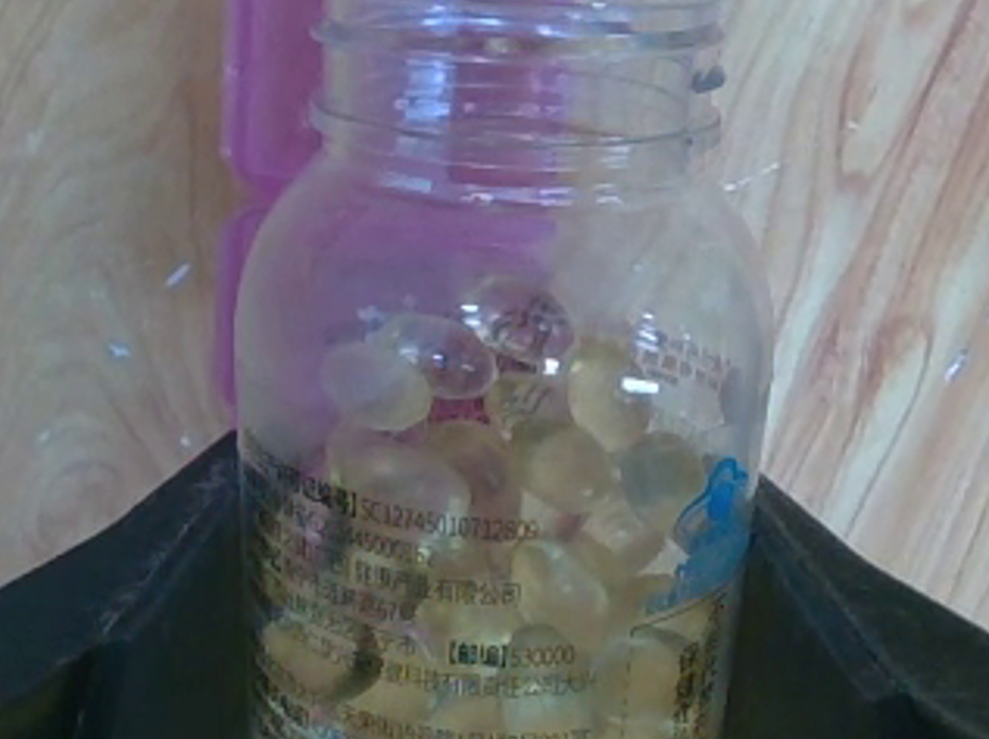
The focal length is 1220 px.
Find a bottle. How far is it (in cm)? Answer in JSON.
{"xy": [503, 319], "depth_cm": 10.1}
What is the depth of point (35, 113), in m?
0.158
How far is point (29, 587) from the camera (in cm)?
9.5
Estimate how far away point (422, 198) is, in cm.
10.2
